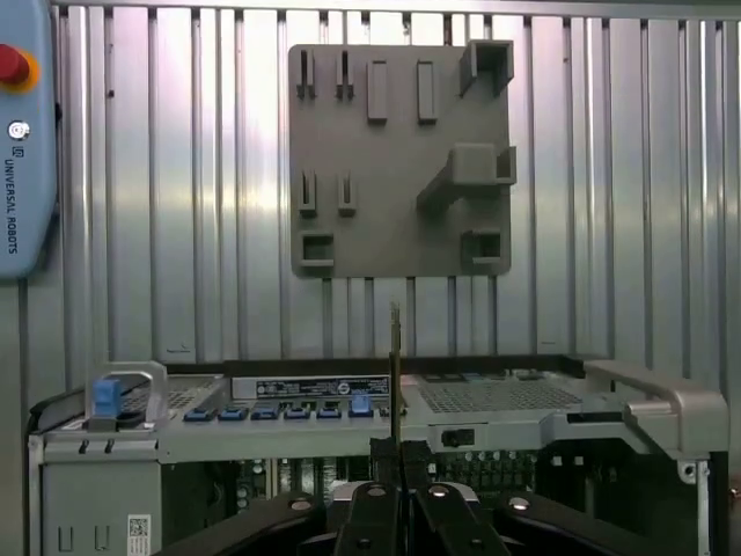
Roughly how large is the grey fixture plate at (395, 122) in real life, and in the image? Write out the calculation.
Actual size ≈ 21.6 cm
Opposite edges: (401, 46), (404, 276)
Size in the image = √((404 − 401)² + (276 − 46)²) = 230 px
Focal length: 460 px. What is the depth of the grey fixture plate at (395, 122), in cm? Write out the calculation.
Distance = focal length × actual size ÷ size in the image = 460 × 21.6 ÷ 230 = 43.2 cm
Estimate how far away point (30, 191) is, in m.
0.384
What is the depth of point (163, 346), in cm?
42.3
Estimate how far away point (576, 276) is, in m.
0.447
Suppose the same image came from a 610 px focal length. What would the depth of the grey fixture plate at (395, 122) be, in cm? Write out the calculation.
Distance = focal length × actual size ÷ size in the image = 610 × 21.6 ÷ 230 = 57.3 cm
